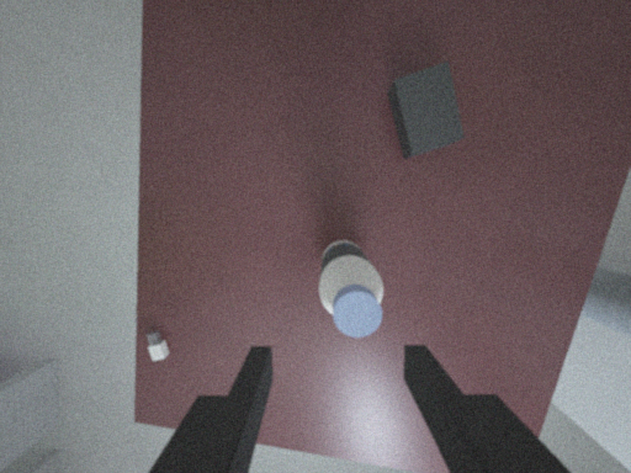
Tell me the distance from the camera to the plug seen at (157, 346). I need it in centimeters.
28.5 cm

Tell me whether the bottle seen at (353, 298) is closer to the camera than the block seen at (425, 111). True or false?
true

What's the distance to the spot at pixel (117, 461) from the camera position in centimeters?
144.2 cm

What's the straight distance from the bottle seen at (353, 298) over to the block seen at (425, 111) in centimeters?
19.5 cm

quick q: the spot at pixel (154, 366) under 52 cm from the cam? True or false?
true

